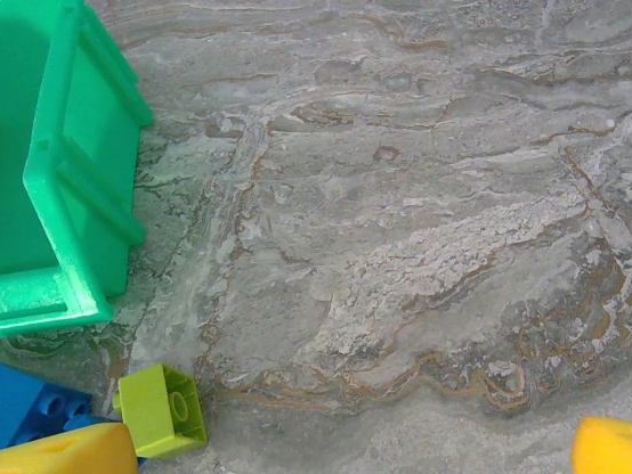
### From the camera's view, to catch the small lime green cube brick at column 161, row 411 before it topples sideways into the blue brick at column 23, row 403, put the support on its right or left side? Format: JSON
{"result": "left"}

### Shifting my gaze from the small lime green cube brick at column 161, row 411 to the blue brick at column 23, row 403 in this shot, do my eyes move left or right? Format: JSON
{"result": "left"}

